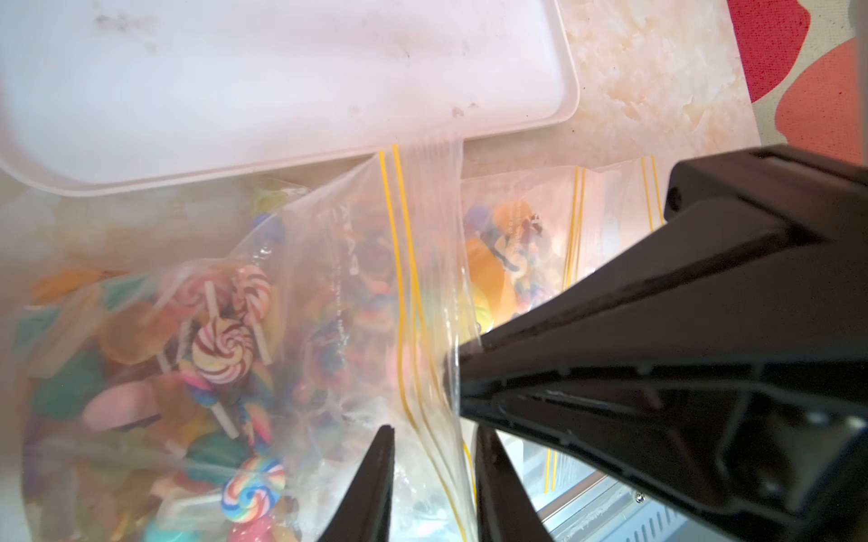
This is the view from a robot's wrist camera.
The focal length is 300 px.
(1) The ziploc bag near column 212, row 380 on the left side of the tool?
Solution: Yes.
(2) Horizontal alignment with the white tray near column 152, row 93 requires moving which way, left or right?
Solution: left
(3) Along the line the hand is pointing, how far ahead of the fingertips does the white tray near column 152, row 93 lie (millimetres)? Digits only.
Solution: 128
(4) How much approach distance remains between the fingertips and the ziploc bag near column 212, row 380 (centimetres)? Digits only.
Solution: 3.4
